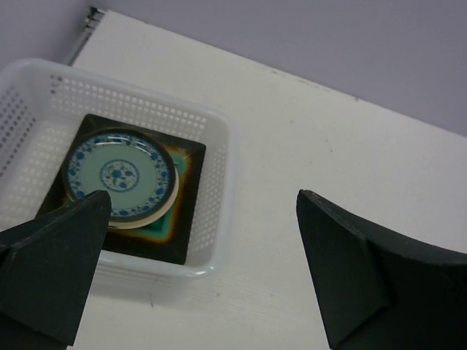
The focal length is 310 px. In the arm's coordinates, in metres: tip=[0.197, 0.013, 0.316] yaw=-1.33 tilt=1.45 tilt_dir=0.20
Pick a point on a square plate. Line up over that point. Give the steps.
Square plate: pixel (188, 210)
Spot straight below the gripper: (145, 301)
Gap right in the image ≈ 0.045 m
Gap up in the image ≈ 0.119 m
Image right, in the arm's axes = (cos(yaw), sin(yaw)) = (cos(-1.33), sin(-1.33)) = (0.238, -0.971)
Image up, in the arm's axes = (-sin(yaw), cos(yaw)) = (0.971, 0.238)
Move = gap right * image right + gap up * image up = 0.045 * (0.238, -0.971) + 0.119 * (0.971, 0.238) = (0.126, -0.015) m
Target = tip + move = (0.197, 0.013) + (0.126, -0.015) = (0.323, -0.002) m
Distance to move = sqrt(0.126^2 + (-0.015)^2) = 0.127 m
Lined up before moving (within 0.02 m)? 0.127 >= 0.02, so no
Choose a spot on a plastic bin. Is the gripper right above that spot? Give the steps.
Plastic bin: pixel (13, 127)
Spot straight below the gripper: (145, 301)
Gap right in the image ≈ -0.213 m
Gap up in the image ≈ 0.212 m
Image right, in the arm's axes = (cos(yaw), sin(yaw)) = (cos(-1.33), sin(-1.33)) = (0.238, -0.971)
Image up, in the arm's axes = (-sin(yaw), cos(yaw)) = (0.971, 0.238)
Move = gap right * image right + gap up * image up = -0.213 * (0.238, -0.971) + 0.212 * (0.971, 0.238) = (0.155, 0.257) m
Target = tip + move = (0.197, 0.013) + (0.155, 0.257) = (0.352, 0.270) m
Distance to move = sqrt(0.155^2 + 0.257^2) = 0.300 m
Lined up (within 0.02 m)? 0.300 >= 0.02, so no
